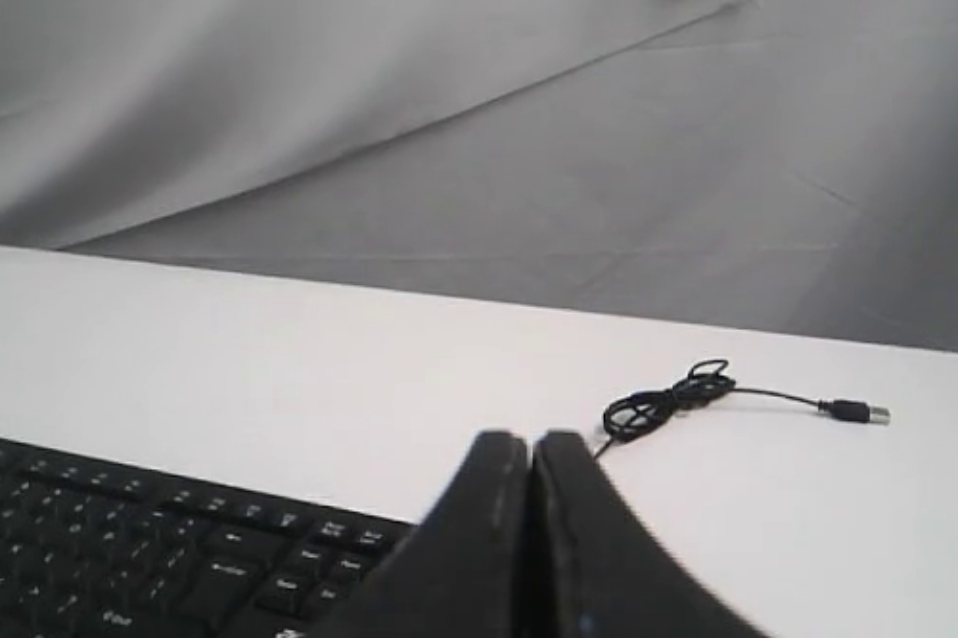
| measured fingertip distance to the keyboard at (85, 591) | 13.3 inches |
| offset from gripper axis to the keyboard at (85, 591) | left by 6.9 inches and down by 7.2 inches |
